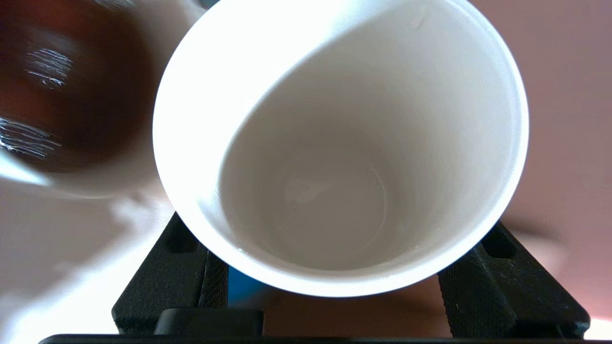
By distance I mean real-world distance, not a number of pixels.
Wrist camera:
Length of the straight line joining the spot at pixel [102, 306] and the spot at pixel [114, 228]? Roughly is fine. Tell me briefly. Roughly 5 cm.
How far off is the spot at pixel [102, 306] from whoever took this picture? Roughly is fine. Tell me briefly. 20 cm or so.
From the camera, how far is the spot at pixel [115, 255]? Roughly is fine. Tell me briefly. The depth is 21 cm.
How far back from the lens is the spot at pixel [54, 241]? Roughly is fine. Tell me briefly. Looks like 18 cm.
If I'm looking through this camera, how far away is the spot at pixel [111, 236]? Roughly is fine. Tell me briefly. Close to 20 cm.
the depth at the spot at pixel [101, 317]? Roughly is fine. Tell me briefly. I'd estimate 20 cm.
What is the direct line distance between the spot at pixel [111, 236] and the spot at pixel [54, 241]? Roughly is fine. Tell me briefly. About 3 cm.
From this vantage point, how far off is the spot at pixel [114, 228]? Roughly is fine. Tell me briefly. 20 cm, roughly.
